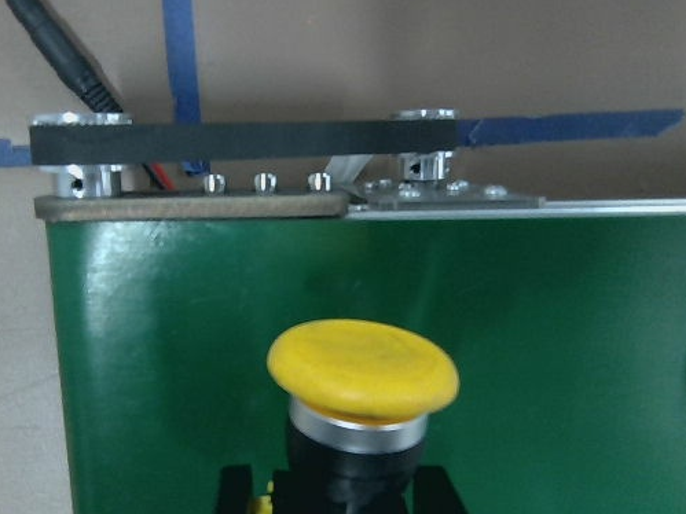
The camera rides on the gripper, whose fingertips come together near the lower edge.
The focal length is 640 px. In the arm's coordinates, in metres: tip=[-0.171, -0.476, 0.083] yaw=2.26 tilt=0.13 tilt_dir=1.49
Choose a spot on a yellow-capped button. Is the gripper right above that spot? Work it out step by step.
Yellow-capped button: at (370, 373)
Spot straight below the gripper: (330, 504)
Offset right in the image ≈ 0.004 m
Offset up in the image ≈ 0.043 m
Image right, in the arm's axes = (cos(yaw), sin(yaw)) = (cos(2.26), sin(2.26)) = (-0.636, 0.772)
Image up, in the arm's axes = (-sin(yaw), cos(yaw)) = (-0.772, -0.636)
Move = offset right × image right + offset up × image up = 0.004 × (-0.636, 0.772) + 0.043 × (-0.772, -0.636) = (-0.036, -0.024) m
New position = tip + move = (-0.171, -0.476) + (-0.036, -0.024) = (-0.207, -0.500) m
Distance to move = √((-0.036)² + (-0.024)²) = 0.043 m
Lined up (within 0.02 m)? 0.043 ≥ 0.02, so no
